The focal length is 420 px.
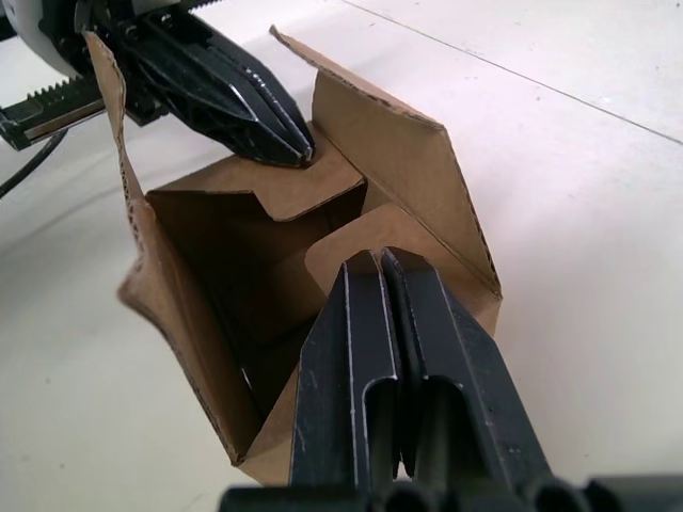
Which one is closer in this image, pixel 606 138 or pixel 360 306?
pixel 360 306

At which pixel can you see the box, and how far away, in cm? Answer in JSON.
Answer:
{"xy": [396, 138], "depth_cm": 11.3}

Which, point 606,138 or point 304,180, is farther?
point 606,138

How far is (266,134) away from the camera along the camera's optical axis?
0.450 ft

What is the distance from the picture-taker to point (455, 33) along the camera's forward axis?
1.078ft

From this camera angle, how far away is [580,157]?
0.218 meters

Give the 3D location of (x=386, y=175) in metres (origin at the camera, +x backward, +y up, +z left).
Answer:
(-0.125, 0.023, -0.015)

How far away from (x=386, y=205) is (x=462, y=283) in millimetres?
34

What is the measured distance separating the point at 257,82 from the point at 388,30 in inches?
10.19

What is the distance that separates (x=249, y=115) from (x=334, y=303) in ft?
0.276

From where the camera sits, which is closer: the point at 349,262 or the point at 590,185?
the point at 349,262

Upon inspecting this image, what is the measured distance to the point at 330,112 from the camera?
0.144m

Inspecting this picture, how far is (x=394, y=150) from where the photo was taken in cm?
11.7

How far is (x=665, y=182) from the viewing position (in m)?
0.197

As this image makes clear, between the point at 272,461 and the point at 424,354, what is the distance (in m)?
0.044

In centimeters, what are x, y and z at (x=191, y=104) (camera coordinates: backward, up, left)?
(-13.9, 4.9, 4.8)

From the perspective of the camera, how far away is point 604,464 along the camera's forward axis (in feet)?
0.417

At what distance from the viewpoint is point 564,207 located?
0.196 metres
